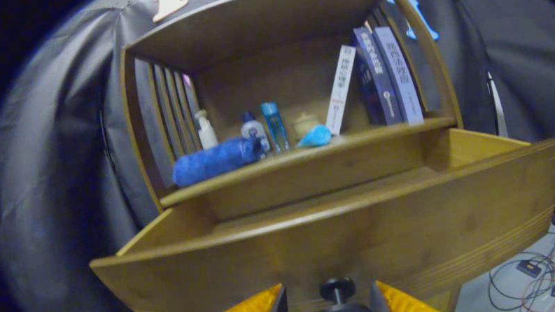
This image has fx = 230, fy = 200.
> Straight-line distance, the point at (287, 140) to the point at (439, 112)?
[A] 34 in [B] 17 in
[B] 17 in
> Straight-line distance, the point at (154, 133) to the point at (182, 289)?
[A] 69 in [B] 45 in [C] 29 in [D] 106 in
[C] 29 in
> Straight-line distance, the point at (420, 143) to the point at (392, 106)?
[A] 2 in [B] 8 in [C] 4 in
[C] 4 in
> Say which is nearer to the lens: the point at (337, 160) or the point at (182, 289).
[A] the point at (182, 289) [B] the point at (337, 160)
[A] the point at (182, 289)
